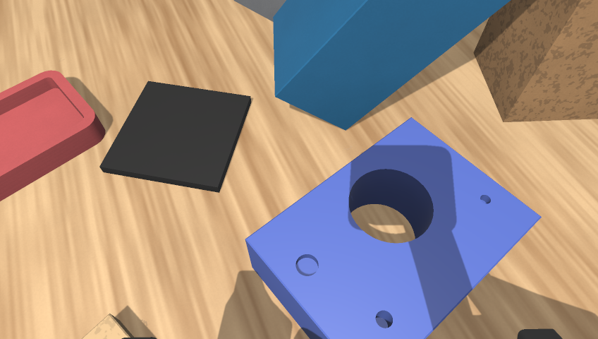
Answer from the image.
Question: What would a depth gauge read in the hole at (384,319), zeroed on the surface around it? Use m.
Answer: 0.01

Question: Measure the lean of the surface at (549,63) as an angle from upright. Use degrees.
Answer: 0

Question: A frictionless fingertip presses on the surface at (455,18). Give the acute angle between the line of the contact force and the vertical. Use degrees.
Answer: 90

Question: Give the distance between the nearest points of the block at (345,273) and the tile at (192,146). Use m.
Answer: 0.04

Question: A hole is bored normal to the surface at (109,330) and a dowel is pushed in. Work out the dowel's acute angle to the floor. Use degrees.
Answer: 90

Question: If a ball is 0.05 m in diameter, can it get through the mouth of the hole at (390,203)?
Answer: no

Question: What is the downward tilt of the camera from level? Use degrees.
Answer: 56

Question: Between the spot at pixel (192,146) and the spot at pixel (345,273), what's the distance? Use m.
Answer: 0.11

